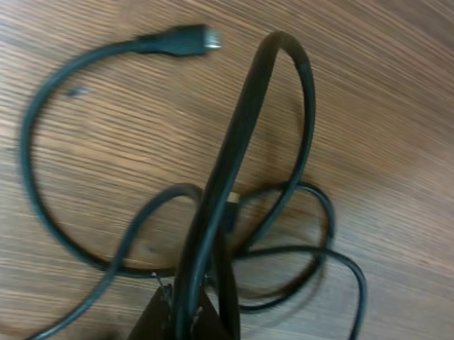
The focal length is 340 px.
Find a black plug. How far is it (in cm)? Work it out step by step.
Location: (186, 40)
Edges: (136, 40), (219, 40)
Size in pixels = 219 - 136 = 83 px
Actual size ≈ 4.7 cm
Depth = focal length * actual size / size in pixels = 340 * 4.7 / 83 = 19.3 cm
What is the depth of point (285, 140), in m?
0.214
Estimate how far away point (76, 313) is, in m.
0.209
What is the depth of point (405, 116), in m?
0.233
